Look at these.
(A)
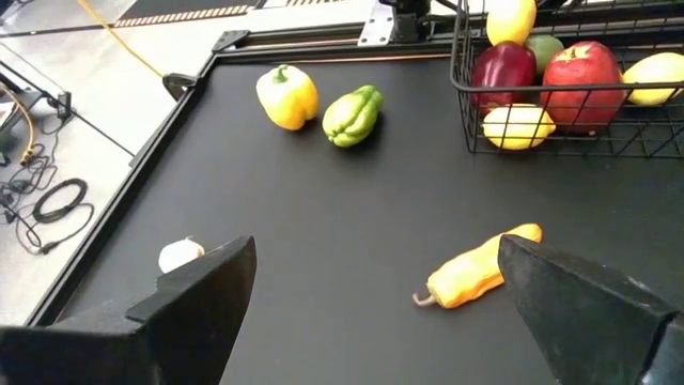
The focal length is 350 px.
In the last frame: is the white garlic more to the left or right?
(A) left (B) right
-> A
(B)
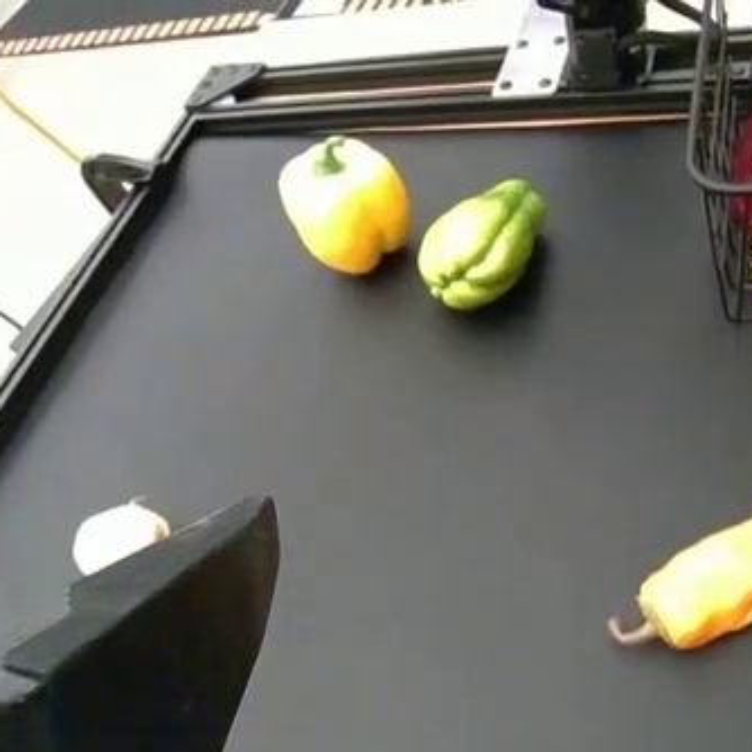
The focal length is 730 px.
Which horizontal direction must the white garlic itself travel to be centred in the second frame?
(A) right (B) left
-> A
